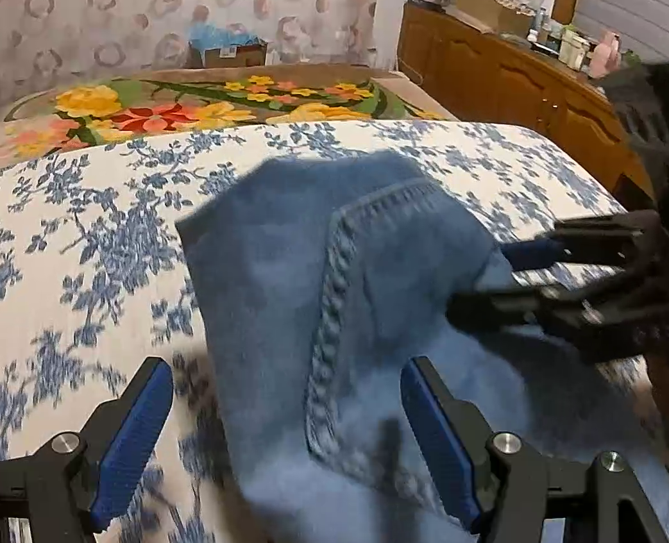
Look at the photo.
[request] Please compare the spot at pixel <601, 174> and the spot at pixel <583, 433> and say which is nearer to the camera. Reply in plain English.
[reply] Going with the spot at pixel <583, 433>.
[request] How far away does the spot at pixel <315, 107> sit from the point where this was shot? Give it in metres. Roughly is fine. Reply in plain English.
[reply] The spot at pixel <315, 107> sits about 1.04 m away.
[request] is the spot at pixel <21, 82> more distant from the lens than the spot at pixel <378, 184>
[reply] yes
